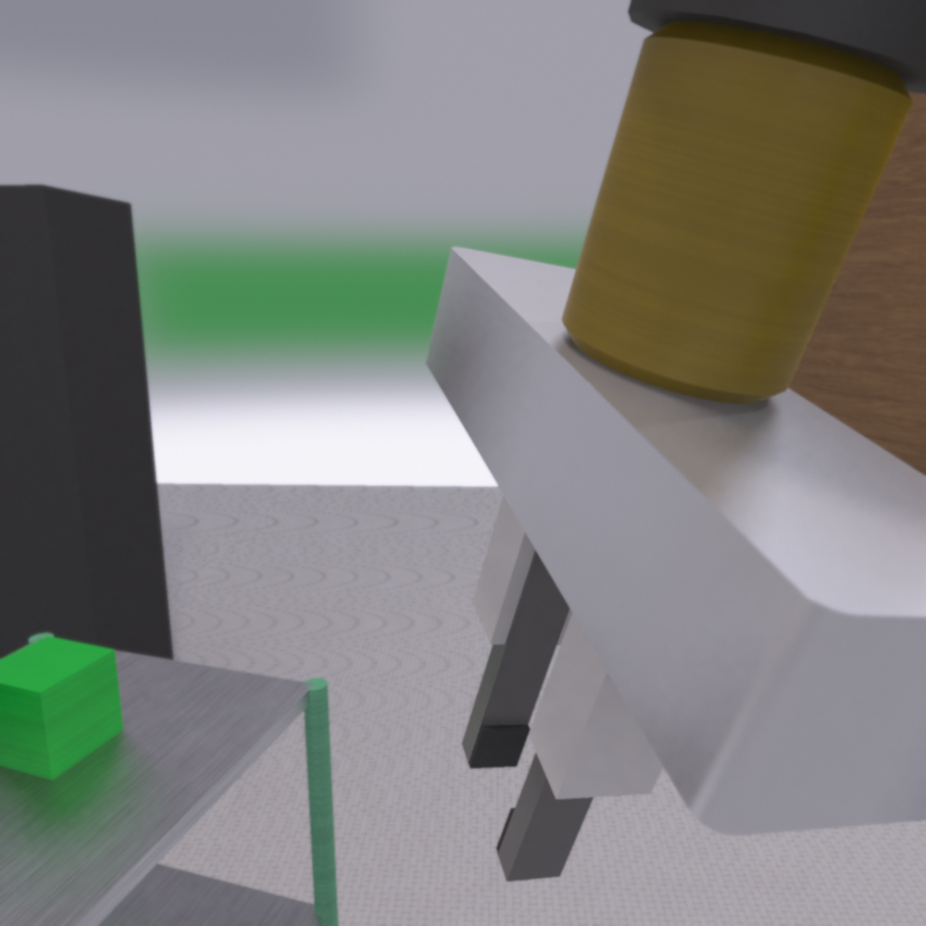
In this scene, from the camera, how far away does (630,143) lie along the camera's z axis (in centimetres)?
13.1

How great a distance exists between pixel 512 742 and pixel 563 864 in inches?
1.34

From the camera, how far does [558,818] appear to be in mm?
180

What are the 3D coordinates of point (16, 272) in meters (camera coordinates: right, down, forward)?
(-0.986, -0.420, 1.730)

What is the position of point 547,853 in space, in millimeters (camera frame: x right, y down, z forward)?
(20, 92, 185)

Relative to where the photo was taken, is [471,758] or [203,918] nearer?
[471,758]

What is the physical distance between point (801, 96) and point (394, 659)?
250.9 centimetres

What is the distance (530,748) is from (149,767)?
172.6cm

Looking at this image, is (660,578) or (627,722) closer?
(660,578)

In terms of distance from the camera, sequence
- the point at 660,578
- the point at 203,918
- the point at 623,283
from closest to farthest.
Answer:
the point at 660,578
the point at 623,283
the point at 203,918

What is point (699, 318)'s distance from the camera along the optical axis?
128mm

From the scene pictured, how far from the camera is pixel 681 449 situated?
0.112 meters

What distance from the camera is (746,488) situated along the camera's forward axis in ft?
0.341

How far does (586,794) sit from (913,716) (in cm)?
8.3

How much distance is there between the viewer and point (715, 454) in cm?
11.3

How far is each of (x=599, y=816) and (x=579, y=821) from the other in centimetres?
177.5

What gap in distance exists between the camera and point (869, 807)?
0.323 feet

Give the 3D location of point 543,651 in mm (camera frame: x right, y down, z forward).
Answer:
(21, 49, 203)

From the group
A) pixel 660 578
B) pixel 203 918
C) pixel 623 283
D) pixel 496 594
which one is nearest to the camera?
pixel 660 578

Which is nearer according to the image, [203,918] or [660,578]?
[660,578]

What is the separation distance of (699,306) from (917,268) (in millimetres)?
4755

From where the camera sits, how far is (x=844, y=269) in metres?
4.512

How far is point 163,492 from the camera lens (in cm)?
449.2
